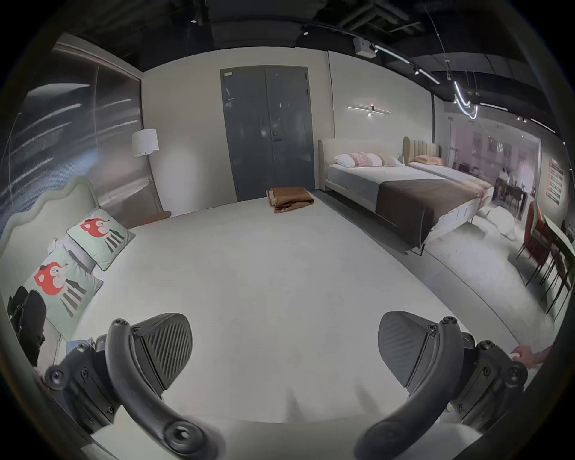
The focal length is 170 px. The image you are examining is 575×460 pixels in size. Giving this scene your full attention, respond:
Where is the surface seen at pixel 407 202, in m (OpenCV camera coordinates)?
(1.108, -0.265, 1.312)

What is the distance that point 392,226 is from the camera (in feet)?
5.683

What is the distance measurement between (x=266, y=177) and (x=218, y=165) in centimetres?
85.6

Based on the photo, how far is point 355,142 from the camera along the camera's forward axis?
2.739 m

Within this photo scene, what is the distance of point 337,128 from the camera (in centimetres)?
271.7

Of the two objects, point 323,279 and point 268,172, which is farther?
point 268,172

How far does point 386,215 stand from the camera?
1.620m

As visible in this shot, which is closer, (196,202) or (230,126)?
(230,126)

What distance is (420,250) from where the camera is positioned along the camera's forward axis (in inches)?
49.93

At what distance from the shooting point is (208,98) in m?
1.934

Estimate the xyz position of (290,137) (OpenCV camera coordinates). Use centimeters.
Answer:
(5.3, -158.0, 262.3)

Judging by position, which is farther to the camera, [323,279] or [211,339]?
[323,279]

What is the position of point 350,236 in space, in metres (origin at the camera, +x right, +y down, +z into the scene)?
(0.293, 0.026, 0.762)

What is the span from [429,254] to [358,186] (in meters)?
1.207

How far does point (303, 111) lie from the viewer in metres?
2.445

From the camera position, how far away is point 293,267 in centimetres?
60.9

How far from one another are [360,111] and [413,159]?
1.960 metres

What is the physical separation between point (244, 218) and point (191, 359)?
819 millimetres

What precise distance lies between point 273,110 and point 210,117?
100.9cm

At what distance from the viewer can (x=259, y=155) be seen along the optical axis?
2.625m

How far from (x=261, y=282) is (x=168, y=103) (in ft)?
10.069

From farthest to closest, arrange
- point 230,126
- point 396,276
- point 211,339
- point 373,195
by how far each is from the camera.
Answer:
point 230,126 > point 373,195 > point 396,276 > point 211,339

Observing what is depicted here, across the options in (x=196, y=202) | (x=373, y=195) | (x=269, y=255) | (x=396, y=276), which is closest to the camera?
(x=396, y=276)
